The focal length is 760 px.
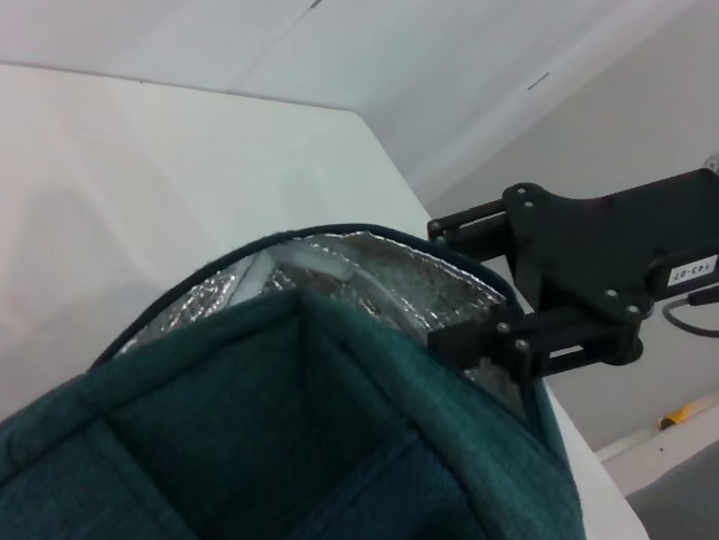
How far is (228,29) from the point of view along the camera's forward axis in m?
0.532

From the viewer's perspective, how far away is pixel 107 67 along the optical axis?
1.626 ft

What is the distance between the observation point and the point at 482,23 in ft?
2.628

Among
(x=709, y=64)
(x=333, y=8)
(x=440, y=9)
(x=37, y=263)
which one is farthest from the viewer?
(x=709, y=64)

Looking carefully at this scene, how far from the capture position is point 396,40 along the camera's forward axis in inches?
28.23

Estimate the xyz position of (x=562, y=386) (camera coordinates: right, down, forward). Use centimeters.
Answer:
(41.6, 23.9, 156.6)

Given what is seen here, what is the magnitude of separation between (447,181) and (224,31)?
3.149 ft

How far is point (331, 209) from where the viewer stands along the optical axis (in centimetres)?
67.2

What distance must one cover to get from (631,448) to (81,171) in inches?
54.19

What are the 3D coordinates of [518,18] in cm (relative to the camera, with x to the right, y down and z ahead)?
(17.6, -28.1, 85.3)

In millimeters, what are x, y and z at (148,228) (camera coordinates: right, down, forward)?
(-129, -26, 463)

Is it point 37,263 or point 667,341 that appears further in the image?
point 667,341

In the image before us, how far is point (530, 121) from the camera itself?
1410 mm

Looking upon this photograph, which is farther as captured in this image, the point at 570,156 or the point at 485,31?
the point at 570,156

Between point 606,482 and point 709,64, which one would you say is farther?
point 709,64

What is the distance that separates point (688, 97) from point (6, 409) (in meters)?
1.332

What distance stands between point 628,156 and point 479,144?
30.0cm

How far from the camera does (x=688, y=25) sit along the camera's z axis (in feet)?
4.409

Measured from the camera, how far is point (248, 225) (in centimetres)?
55.3

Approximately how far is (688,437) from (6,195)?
4.679ft

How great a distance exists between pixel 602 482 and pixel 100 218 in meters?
0.616

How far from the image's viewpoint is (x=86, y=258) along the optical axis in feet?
1.340

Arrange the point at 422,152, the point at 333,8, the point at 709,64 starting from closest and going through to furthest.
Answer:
the point at 333,8 < the point at 422,152 < the point at 709,64
